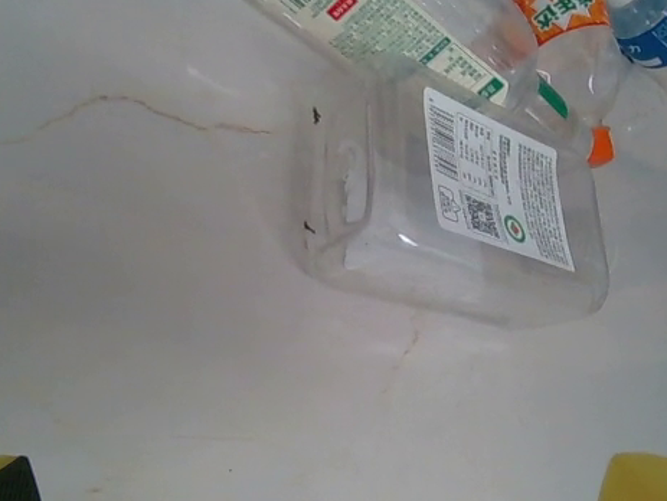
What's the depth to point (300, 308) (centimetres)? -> 22cm.
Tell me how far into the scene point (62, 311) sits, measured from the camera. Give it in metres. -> 0.16m.
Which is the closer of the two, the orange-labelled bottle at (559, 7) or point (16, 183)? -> Point (16, 183).
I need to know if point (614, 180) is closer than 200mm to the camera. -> No.
